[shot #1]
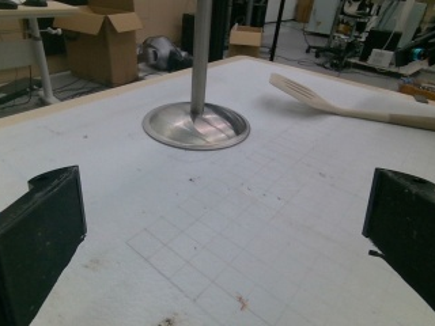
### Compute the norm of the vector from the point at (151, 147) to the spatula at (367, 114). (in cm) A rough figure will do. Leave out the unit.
36

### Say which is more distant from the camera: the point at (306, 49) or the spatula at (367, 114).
point at (306, 49)

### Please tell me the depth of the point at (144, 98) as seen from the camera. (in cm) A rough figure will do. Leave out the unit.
48

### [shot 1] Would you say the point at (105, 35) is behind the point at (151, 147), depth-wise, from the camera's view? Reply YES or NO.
YES.

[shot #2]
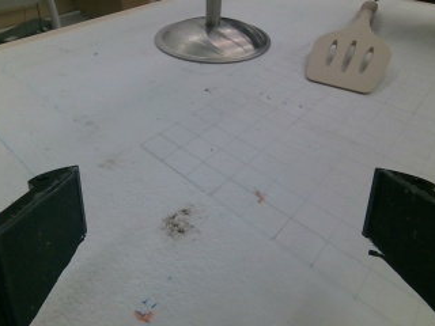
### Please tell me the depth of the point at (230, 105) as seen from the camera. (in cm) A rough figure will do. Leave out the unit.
27

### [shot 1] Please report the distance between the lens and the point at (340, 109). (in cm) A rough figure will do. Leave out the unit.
50

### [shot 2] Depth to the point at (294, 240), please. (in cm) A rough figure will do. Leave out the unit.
17

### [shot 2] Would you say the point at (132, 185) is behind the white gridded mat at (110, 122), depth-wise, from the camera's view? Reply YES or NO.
NO.

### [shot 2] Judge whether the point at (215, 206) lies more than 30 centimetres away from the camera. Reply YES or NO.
NO.

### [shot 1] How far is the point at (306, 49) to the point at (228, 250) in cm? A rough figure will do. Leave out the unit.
400

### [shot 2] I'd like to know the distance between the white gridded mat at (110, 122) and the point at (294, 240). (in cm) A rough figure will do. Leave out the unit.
17

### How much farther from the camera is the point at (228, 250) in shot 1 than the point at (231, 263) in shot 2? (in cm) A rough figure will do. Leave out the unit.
7

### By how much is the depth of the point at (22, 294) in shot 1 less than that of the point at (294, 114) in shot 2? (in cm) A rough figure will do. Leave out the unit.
21

